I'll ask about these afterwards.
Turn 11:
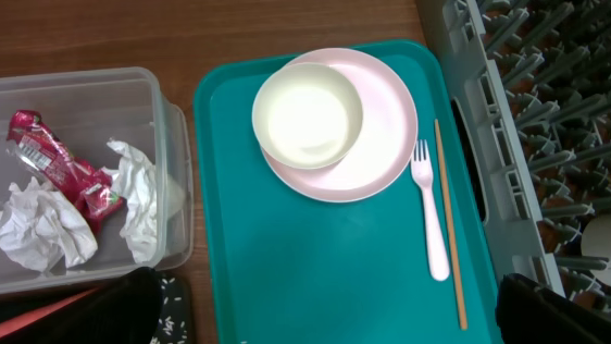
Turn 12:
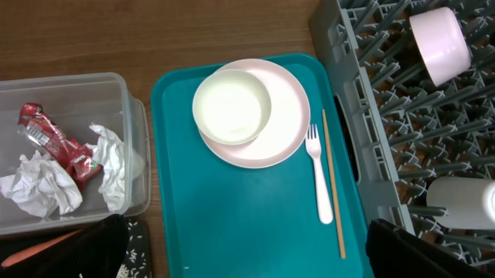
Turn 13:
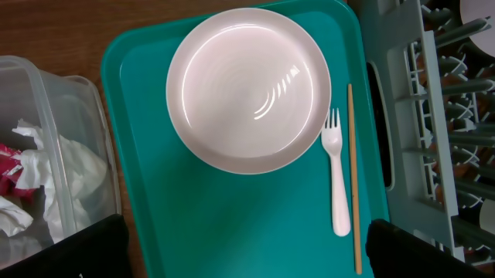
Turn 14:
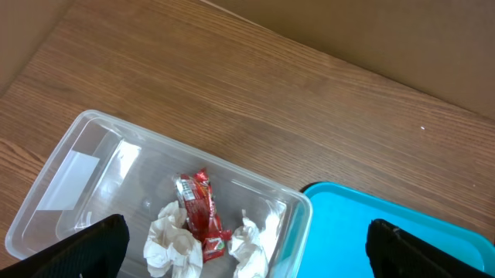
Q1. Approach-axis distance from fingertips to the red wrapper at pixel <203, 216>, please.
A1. 19.8 cm

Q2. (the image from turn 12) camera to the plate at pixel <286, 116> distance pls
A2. 42.5 cm

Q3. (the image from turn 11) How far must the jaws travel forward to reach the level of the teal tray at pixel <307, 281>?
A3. 22.1 cm

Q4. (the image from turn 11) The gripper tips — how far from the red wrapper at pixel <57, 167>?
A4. 37.6 cm

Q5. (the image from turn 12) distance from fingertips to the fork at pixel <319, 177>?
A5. 33.0 cm

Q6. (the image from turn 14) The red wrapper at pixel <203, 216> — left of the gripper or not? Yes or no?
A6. yes

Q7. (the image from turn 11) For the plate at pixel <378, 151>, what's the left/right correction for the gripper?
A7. 5.7 cm right

